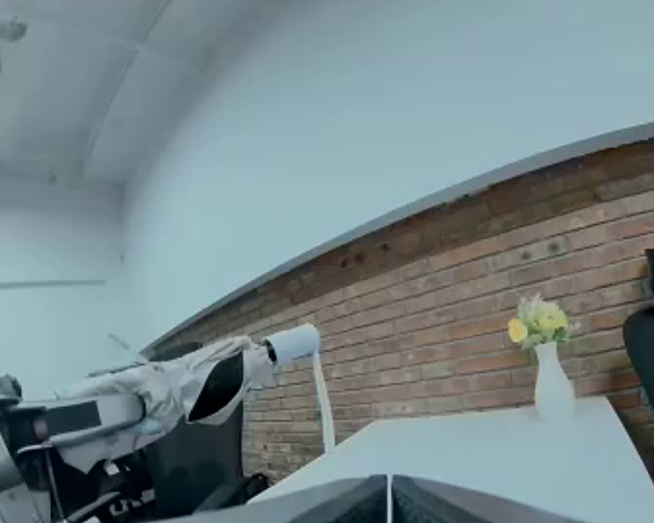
Out of the point at (x=283, y=403) and the point at (x=581, y=440), closest to the camera is the point at (x=581, y=440).
Comparing how far the point at (x=298, y=249) and the point at (x=573, y=312) are from the camera, the farther is the point at (x=298, y=249).
The estimated depth of the point at (x=121, y=238) from the camera is 3.01 meters.
